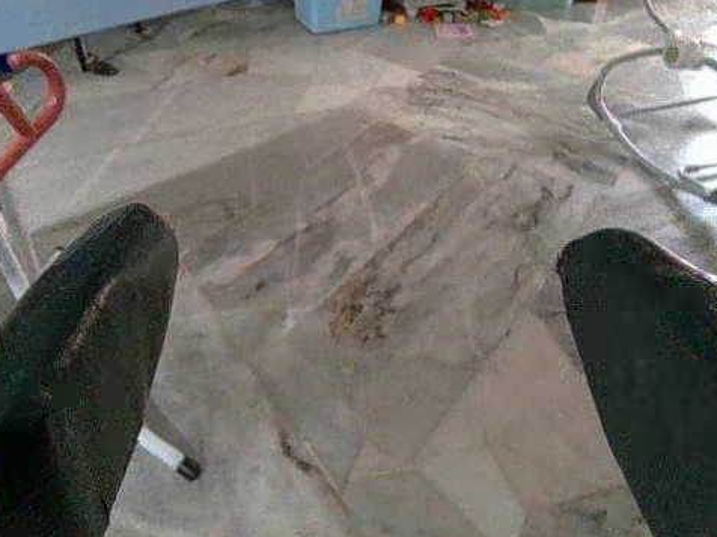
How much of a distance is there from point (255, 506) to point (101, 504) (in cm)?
88.3

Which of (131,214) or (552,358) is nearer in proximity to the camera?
(131,214)

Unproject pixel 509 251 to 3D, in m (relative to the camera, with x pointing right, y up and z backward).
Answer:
(0.311, 0.035, -1.295)

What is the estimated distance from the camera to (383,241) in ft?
4.286

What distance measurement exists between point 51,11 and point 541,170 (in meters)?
1.346

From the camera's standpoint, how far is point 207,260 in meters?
1.243

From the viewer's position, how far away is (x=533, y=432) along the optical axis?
985 mm

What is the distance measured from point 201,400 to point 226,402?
4.3cm

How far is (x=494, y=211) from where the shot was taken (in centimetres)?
139.9

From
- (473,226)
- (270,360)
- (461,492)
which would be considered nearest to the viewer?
(461,492)

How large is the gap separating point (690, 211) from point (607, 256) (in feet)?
4.975

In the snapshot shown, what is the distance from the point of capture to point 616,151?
161.3cm

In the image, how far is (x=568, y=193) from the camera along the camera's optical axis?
1460 millimetres

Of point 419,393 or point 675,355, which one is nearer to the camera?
point 675,355

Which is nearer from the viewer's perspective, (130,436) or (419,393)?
(130,436)

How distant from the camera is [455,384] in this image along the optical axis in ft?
3.426

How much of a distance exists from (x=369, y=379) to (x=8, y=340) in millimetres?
1002

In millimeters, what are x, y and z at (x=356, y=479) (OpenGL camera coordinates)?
(-5, -310, -923)

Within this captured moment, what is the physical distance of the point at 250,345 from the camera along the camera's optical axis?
109.8 cm

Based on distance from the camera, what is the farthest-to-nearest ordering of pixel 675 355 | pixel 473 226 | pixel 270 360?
pixel 473 226
pixel 270 360
pixel 675 355

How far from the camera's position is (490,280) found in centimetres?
123.1

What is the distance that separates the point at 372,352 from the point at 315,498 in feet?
0.896

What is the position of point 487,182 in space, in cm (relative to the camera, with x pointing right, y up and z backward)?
(30.5, 20.6, -147.9)
